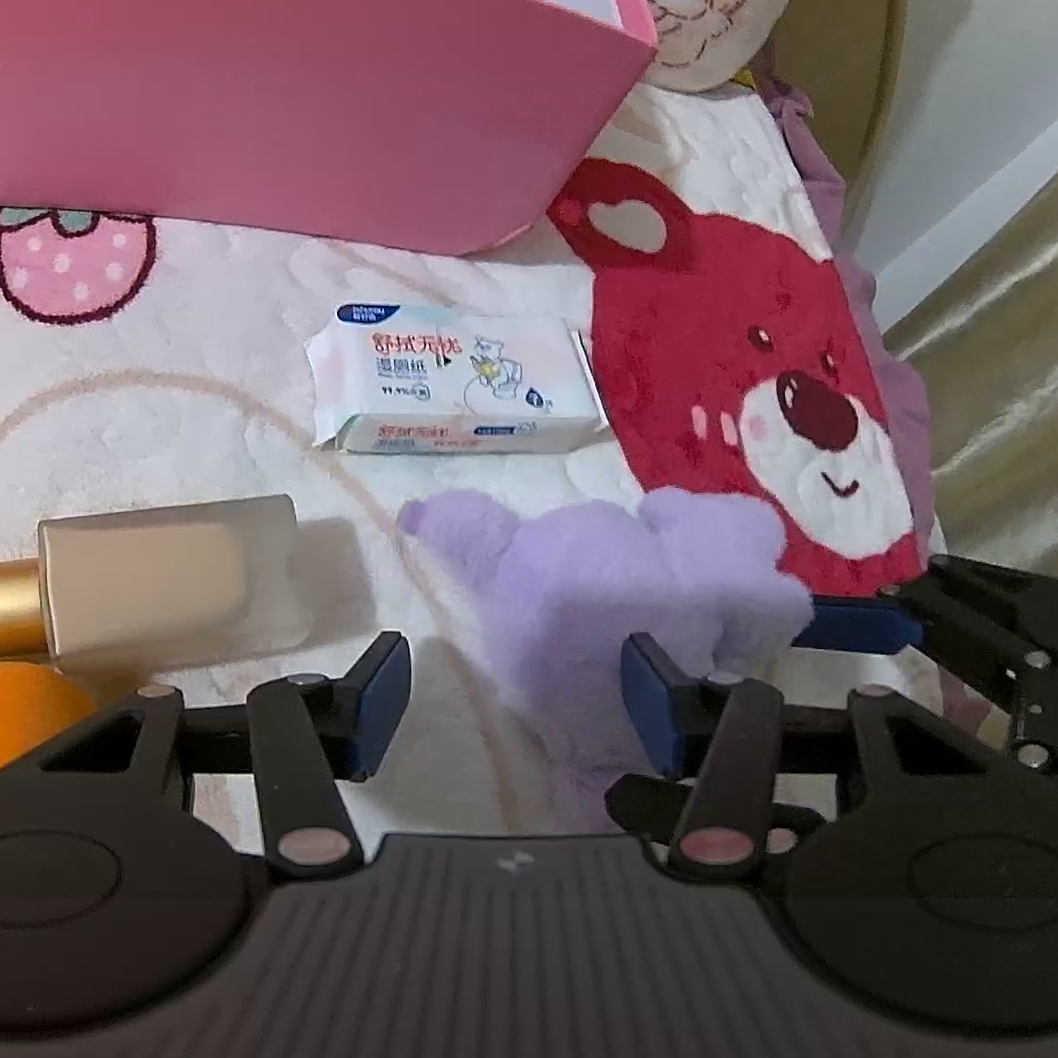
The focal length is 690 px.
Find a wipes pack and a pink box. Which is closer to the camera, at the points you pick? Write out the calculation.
Wipes pack: pixel (455, 390), depth: about 19.7 cm
Pink box: pixel (211, 87), depth: about 15.3 cm
Compare the depths: 15.3 < 19.7
Closer: pink box
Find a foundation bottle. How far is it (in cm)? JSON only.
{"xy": [138, 579], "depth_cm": 13.6}
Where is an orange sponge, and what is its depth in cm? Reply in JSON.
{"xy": [0, 716], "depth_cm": 10.9}
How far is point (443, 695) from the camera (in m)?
0.179
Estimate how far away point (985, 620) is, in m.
0.161
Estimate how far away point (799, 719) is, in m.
0.096
